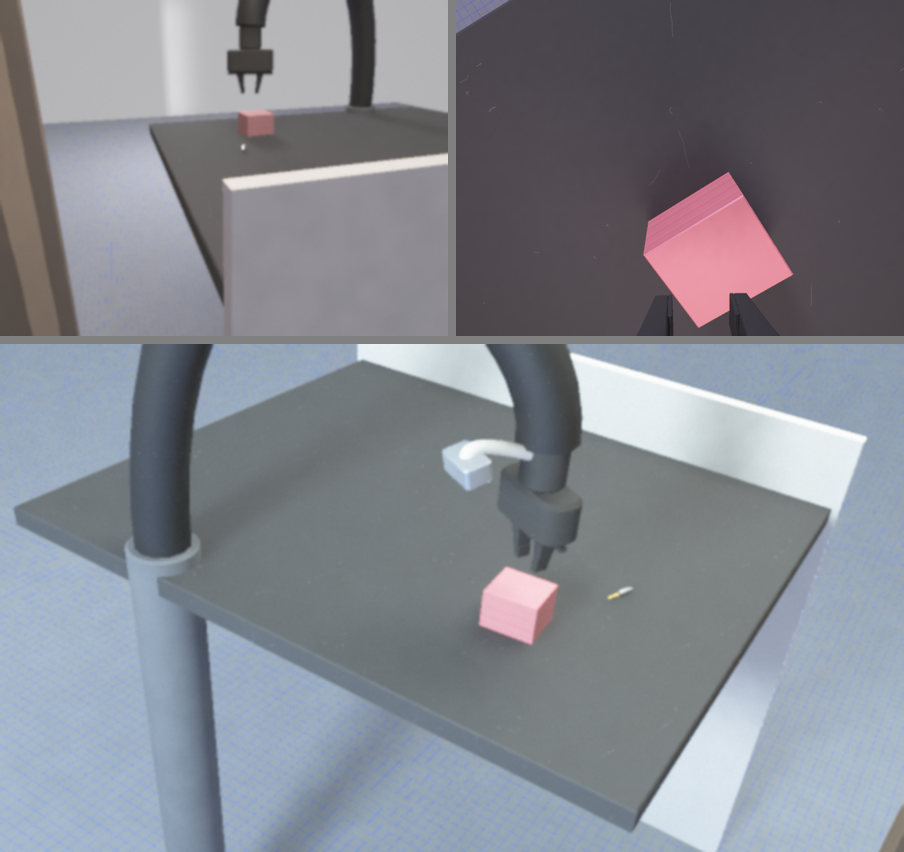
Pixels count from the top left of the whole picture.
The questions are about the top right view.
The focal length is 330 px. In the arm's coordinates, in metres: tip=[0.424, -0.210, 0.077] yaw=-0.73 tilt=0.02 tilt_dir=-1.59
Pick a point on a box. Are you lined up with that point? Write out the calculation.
Box: at (713, 250)
Where the gripper would land: (693, 258)
Gap right in the image: about 0.011 m
Gap up in the image: about 0.004 m
Image right, in the arm's axes = (cos(yaw), sin(yaw)) = (cos(-0.73), sin(-0.73)) = (0.745, -0.667)
Image up, in the arm's axes = (-sin(yaw), cos(yaw)) = (0.667, 0.745)
Move = gap right * image right + gap up * image up = 0.011 * (0.745, -0.667) + 0.004 * (0.667, 0.745) = (0.011, -0.004) m
New position = tip + move = (0.424, -0.210) + (0.011, -0.004) = (0.435, -0.214) m
Length of the move = sqrt(0.011^2 + (-0.004)^2) = 0.012 m
Lined up (within 0.02 m)? 0.012 < 0.02, so yes
